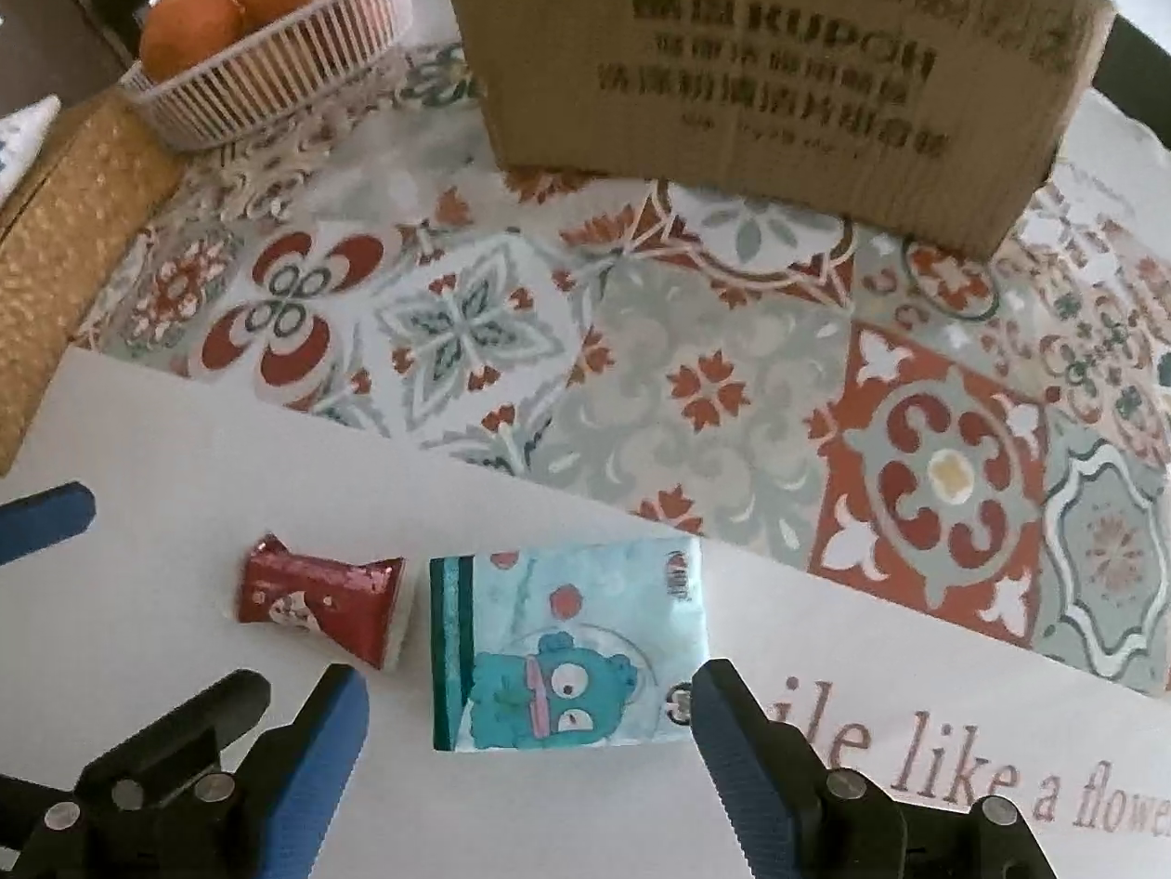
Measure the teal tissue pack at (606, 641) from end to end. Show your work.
Actual span ≈ 6.9 cm
Edges: (432, 654), (706, 635)
Span in pixels = √((706 - 432)² + (654 - 635)²) = 275 px
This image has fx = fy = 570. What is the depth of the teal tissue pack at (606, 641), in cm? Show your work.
Depth = focal length · actual span / span in pixels = 570 · 6.9 / 275 = 14.3 cm
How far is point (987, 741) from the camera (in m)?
0.13
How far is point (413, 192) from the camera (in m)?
0.24
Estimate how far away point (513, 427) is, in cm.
19.0
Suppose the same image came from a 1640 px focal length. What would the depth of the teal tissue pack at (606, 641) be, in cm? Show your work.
Depth = focal length · actual span / span in pixels = 1640 · 6.9 / 275 = 41.1 cm
